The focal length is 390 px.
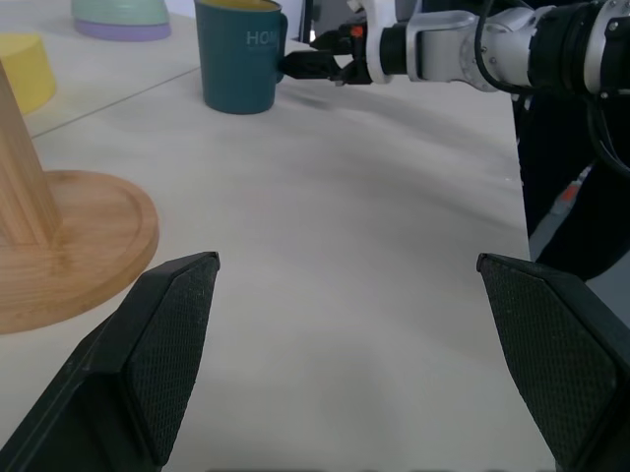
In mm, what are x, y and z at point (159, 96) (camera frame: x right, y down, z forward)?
(-161, -147, 401)

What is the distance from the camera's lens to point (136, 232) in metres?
0.226

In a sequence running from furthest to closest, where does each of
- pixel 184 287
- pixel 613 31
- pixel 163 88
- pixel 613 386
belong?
pixel 163 88, pixel 613 31, pixel 184 287, pixel 613 386

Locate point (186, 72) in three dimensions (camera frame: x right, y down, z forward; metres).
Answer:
(-0.156, -0.201, 0.467)

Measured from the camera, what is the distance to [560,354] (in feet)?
0.224

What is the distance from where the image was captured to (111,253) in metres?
0.211

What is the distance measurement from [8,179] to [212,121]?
21.1 centimetres

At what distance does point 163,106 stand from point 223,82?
69 millimetres

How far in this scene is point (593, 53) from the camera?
0.264 meters

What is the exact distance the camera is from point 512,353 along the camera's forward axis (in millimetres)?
85

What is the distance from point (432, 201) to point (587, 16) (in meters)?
0.162

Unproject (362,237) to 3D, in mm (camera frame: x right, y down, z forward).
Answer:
(32, 0, 264)

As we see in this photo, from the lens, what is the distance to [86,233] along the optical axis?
0.219 m

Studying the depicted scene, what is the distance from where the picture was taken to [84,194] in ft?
0.805

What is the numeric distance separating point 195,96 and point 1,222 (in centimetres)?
26.1

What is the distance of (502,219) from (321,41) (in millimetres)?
259

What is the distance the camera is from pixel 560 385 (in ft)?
0.221

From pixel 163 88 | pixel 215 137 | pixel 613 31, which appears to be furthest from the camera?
pixel 163 88

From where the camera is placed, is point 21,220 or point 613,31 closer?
point 21,220

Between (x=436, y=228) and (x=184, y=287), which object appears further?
(x=436, y=228)

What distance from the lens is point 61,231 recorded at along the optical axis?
217 mm

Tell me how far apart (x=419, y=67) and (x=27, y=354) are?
0.367 metres

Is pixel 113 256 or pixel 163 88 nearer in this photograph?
pixel 113 256
